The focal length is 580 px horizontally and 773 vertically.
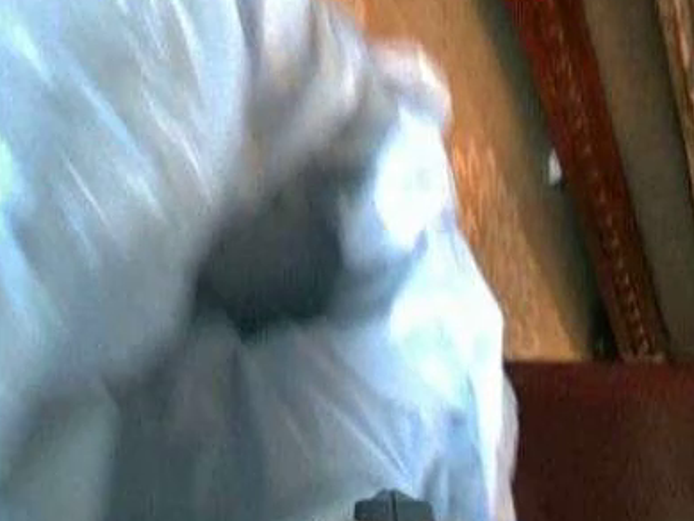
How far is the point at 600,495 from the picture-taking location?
52.4 cm

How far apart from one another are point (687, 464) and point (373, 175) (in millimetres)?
416

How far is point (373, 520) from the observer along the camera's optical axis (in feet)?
0.570

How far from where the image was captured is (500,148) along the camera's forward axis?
0.885 metres

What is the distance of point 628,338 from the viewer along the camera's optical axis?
1054 mm

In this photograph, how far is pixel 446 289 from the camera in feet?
0.749

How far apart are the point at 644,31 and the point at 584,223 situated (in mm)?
275

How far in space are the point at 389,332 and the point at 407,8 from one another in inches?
21.07

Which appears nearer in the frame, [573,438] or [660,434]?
[660,434]

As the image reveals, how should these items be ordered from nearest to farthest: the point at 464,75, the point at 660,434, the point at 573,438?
1. the point at 660,434
2. the point at 573,438
3. the point at 464,75

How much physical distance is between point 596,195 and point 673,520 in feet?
1.552

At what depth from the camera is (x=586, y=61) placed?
2.489 feet

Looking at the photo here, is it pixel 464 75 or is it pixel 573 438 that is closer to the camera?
pixel 573 438

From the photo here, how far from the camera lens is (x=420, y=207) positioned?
0.743 ft

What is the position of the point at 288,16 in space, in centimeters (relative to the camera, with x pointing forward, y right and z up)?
(18.8, -1.8, 5.7)

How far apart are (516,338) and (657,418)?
1.352ft

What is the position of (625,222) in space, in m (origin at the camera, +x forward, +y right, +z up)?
(0.901, 0.436, 0.044)

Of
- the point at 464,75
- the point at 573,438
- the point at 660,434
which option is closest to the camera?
the point at 660,434

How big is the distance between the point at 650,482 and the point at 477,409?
1.198 ft

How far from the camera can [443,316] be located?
8.96 inches

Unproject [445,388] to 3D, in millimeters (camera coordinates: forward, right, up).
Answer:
(229, 39, -38)

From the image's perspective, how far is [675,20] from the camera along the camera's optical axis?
1.918 ft
